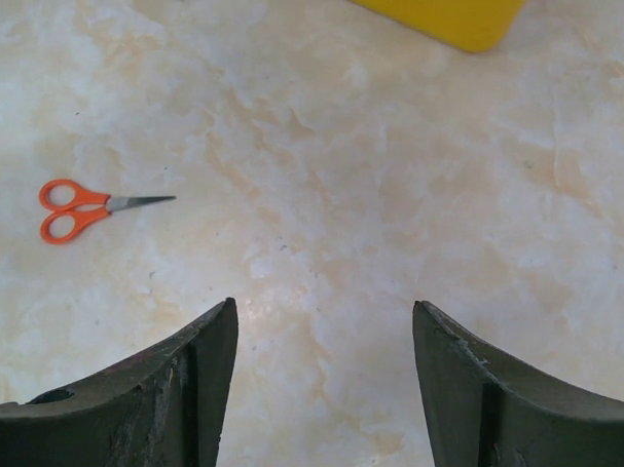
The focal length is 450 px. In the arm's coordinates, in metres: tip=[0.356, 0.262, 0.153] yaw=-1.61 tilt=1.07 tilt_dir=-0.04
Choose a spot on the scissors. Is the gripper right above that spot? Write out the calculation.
Scissors: at (86, 197)
Spot straight below the gripper: (327, 325)
Error right in the picture ≈ -0.164 m
Error up in the picture ≈ 0.085 m
Picture right, in the arm's axes = (cos(yaw), sin(yaw)) = (cos(-1.61), sin(-1.61)) = (-0.039, -0.999)
Picture up, in the arm's axes = (-sin(yaw), cos(yaw)) = (0.999, -0.039)
Move = error right × picture right + error up × picture up = -0.164 × (-0.039, -0.999) + 0.085 × (0.999, -0.039) = (0.091, 0.161) m
Target = tip + move = (0.356, 0.262) + (0.091, 0.161) = (0.447, 0.423) m
Distance to move = √(0.091² + 0.161²) = 0.185 m
Lined up (within 0.02 m)? 0.185 ≥ 0.02, so no
